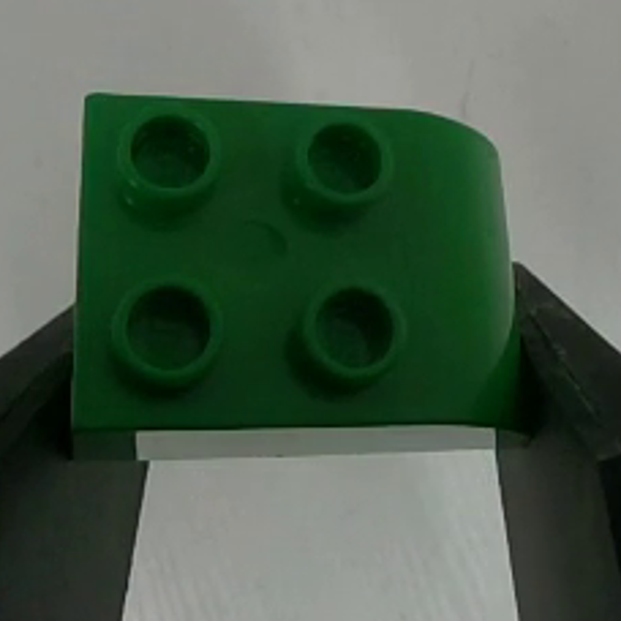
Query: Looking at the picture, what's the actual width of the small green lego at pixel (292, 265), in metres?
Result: 0.042 metres
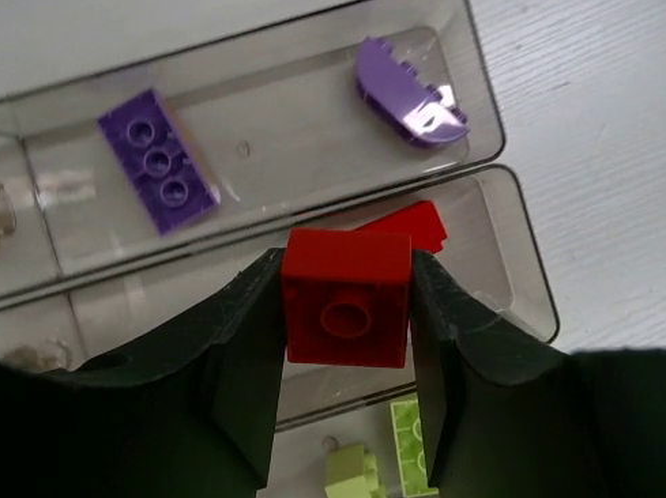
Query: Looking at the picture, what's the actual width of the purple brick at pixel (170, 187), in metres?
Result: 0.031 metres
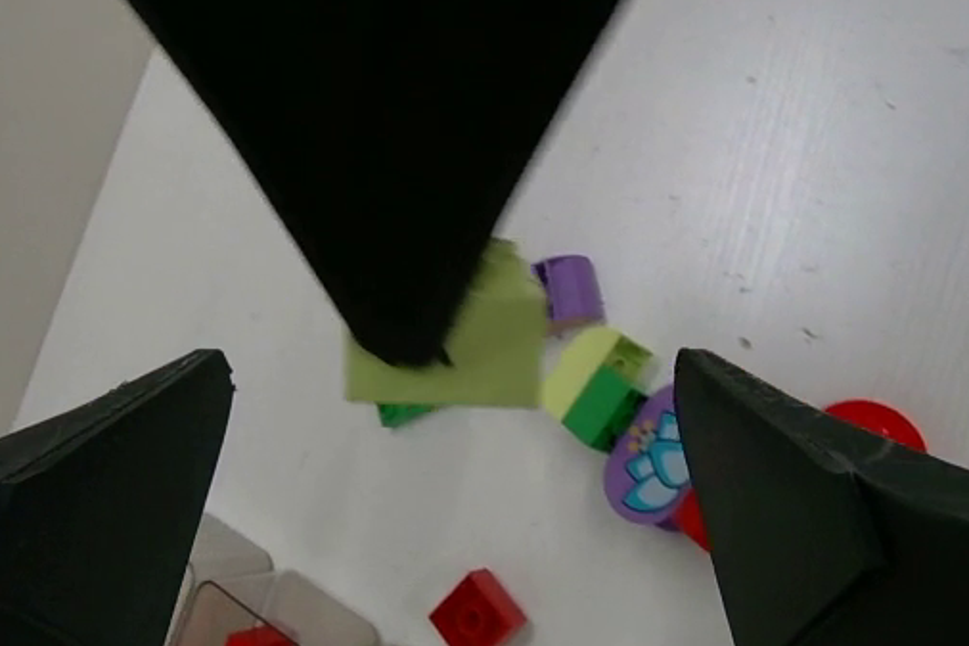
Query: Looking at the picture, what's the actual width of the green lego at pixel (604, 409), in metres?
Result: 0.024 metres
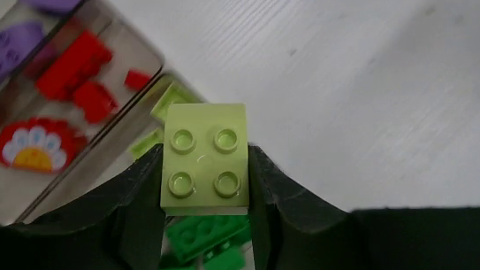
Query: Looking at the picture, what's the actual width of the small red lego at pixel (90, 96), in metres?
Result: 0.027 metres
